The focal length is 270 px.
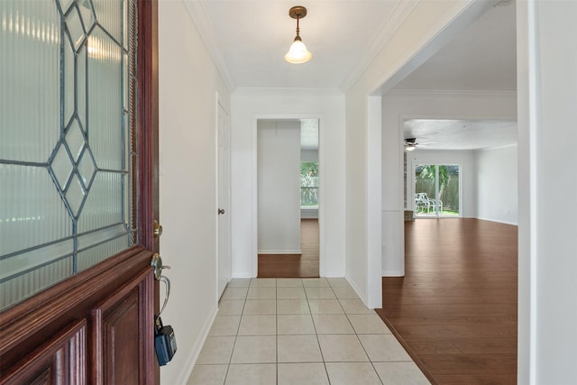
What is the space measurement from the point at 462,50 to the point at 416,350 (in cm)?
269

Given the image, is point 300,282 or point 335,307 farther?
point 300,282

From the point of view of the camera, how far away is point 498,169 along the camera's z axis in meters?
9.13

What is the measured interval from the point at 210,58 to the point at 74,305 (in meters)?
2.39

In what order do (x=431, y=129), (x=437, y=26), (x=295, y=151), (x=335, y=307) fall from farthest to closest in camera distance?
(x=431, y=129) > (x=295, y=151) > (x=335, y=307) > (x=437, y=26)

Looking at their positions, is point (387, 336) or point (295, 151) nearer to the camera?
point (387, 336)

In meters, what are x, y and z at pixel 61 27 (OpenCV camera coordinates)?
(-0.52, -0.38, 0.62)

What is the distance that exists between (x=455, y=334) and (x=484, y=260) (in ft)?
9.18

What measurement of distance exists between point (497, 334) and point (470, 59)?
2.58m

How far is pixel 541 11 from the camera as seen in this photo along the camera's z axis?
3.01 feet

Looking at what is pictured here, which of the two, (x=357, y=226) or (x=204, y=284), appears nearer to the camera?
(x=204, y=284)

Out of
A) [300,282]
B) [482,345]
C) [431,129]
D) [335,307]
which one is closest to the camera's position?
[482,345]

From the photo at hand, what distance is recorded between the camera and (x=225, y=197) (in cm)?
326

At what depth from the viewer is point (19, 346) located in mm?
454

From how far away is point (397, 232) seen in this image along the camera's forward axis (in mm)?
3699

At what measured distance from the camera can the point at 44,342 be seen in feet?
1.67

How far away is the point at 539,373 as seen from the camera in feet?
3.05

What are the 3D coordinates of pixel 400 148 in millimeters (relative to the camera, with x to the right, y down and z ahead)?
(1536, -605, 3707)

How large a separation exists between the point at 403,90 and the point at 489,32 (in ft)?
4.51

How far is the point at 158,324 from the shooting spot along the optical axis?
1.09 meters

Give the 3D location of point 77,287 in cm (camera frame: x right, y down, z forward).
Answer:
(-47, 21, 61)

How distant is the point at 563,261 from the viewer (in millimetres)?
849

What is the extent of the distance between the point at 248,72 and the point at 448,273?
12.1 ft
